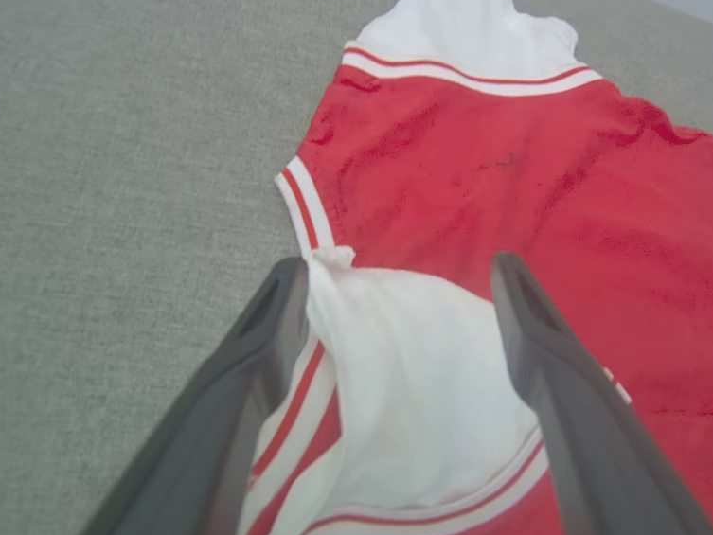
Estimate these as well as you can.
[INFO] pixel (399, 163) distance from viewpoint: 9.0 in
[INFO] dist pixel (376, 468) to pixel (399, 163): 5.4 in
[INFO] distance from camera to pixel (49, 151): 8.3 in
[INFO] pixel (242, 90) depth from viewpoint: 9.4 in
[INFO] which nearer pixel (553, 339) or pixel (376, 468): Pixel (553, 339)
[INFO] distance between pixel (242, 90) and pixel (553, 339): 8.4 in
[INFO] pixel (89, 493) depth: 6.7 in
